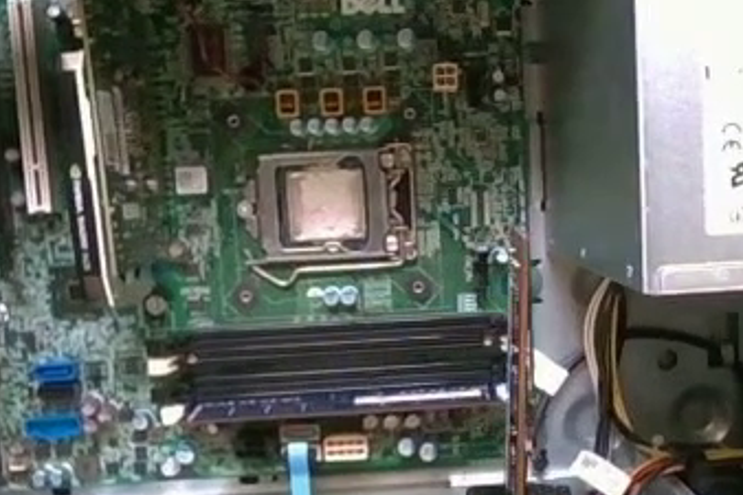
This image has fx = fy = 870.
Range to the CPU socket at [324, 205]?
37.1 cm.
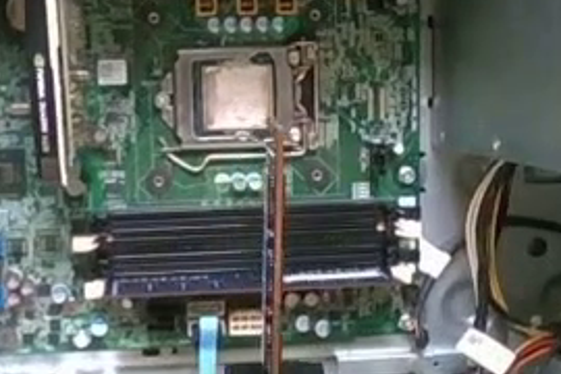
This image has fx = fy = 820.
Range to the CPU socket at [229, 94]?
37.9 cm.
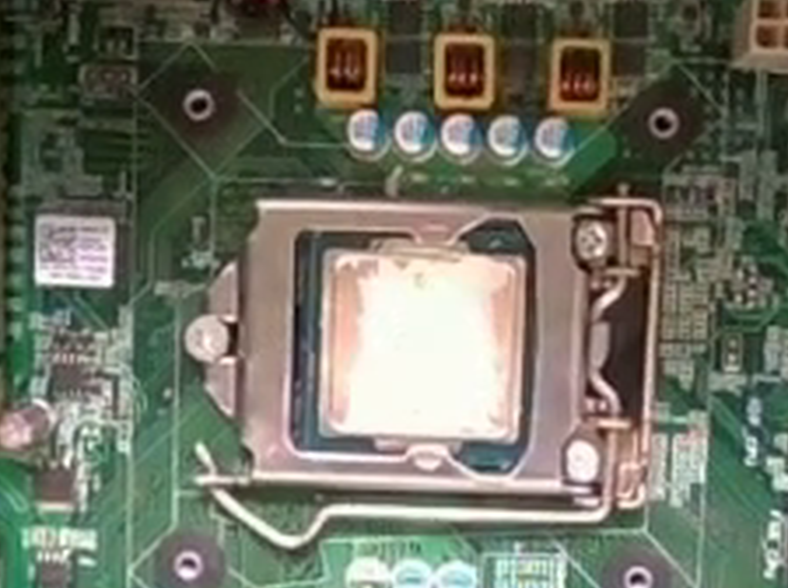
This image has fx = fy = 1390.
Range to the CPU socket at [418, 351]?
22.4 cm.
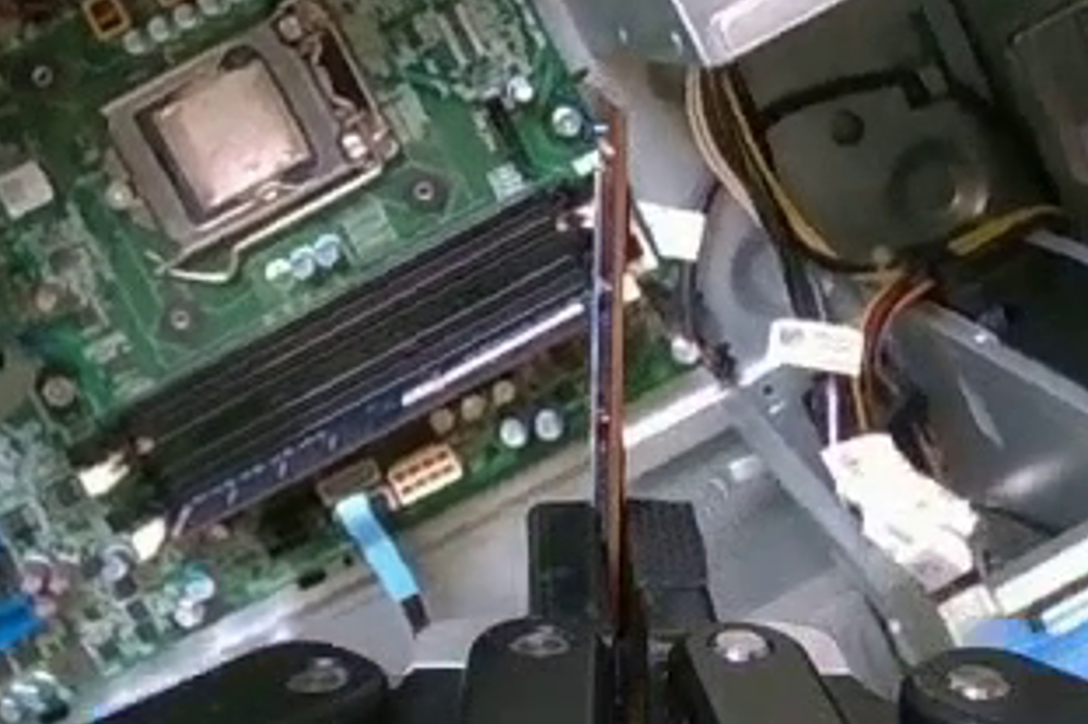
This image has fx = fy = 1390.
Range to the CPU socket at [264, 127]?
37.0 cm.
